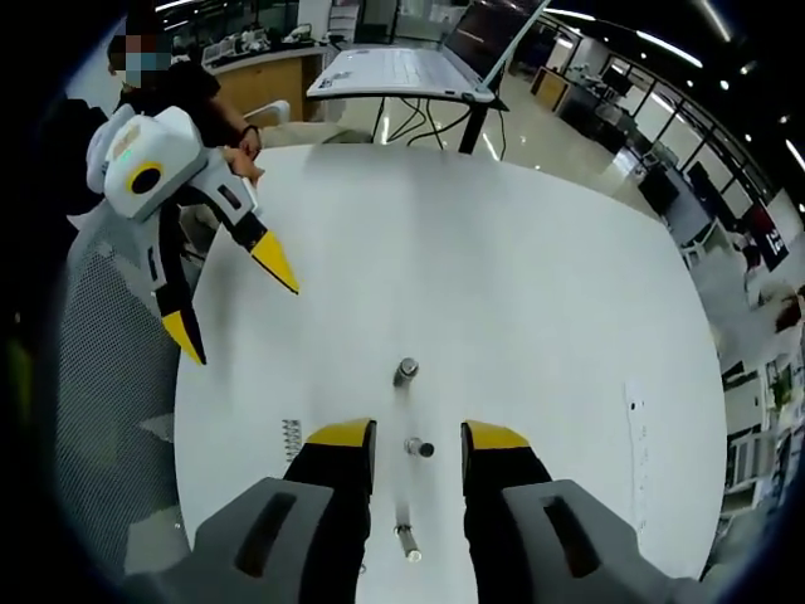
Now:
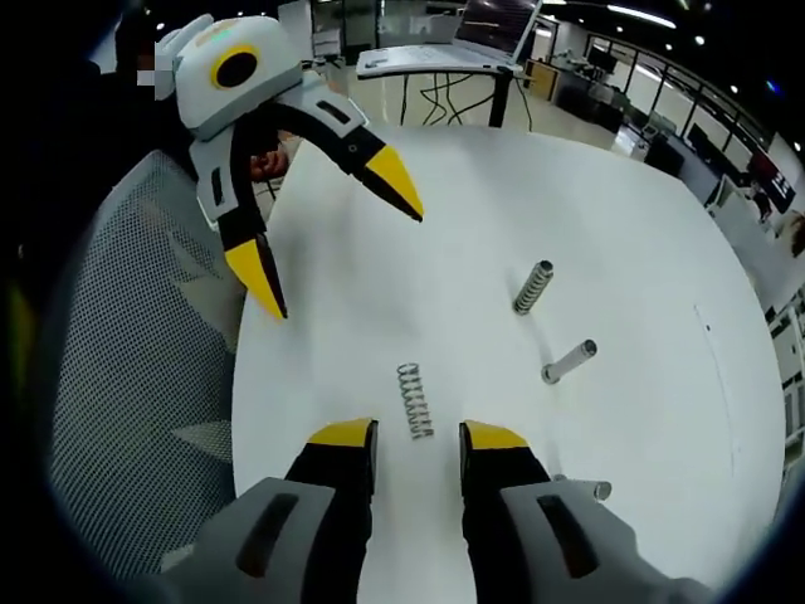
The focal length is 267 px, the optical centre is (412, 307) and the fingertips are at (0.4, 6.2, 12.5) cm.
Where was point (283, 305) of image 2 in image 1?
[203, 356]
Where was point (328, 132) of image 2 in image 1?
[225, 218]
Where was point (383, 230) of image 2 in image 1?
[306, 268]
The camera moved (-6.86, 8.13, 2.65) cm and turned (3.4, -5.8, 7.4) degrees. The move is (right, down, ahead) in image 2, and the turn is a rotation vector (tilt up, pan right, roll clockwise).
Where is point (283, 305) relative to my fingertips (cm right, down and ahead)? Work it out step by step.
In image 1: (203, 356)
Lens distortion: too large to triangulate
Estimated depth ~ 14.0 cm
Right of the camera ~ -7.3 cm
Down from the camera ~ -0.1 cm
Offset = (right, down, depth) - fingertips = (-7.3, -0.1, 14.0) - (0.4, 6.2, 12.5) = (-7.7, -6.3, 1.5) cm
Between the fingers? no
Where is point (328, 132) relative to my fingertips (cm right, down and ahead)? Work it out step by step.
In image 1: (225, 218)
Lens distortion: too large to triangulate
Estimated depth ~ 13.1 cm
Right of the camera ~ -5.0 cm
Down from the camera ~ -10.6 cm
Offset = (right, down, depth) - fingertips = (-5.0, -10.6, 13.1) - (0.4, 6.2, 12.5) = (-5.4, -16.8, 0.6) cm
Between the fingers? no
